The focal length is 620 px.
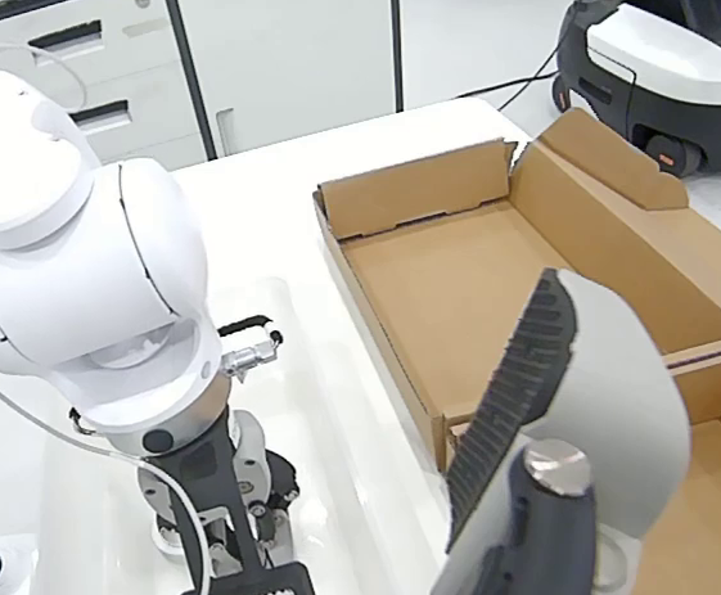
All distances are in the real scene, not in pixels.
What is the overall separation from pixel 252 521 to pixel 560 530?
280 millimetres

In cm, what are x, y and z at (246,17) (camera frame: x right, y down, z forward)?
(-19.2, -45.8, 98.3)

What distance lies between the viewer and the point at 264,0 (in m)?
0.977

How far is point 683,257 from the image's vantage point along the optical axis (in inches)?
21.56

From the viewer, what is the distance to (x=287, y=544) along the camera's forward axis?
1.328 ft

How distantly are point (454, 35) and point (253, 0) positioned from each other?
2115mm

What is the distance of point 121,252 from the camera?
0.762 ft

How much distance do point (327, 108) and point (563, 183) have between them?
608 mm

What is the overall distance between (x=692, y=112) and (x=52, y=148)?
5.973 feet

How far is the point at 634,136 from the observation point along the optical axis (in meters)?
1.862

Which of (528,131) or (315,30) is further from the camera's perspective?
(528,131)

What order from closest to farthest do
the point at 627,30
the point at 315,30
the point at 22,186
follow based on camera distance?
the point at 22,186 → the point at 315,30 → the point at 627,30

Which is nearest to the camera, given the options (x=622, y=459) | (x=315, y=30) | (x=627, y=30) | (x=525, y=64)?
(x=622, y=459)

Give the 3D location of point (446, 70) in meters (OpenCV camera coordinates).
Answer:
(0.330, -0.940, 2.634)

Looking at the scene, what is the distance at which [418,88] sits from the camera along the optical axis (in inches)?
101.11

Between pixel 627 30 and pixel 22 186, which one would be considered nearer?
pixel 22 186

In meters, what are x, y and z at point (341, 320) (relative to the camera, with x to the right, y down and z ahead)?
(-0.025, 0.021, 0.594)

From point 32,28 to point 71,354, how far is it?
34.00 inches

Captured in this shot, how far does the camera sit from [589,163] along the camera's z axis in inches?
28.87

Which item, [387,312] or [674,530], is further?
[387,312]

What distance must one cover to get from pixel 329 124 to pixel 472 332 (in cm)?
70.5

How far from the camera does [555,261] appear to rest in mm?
635

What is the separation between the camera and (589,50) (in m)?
1.841
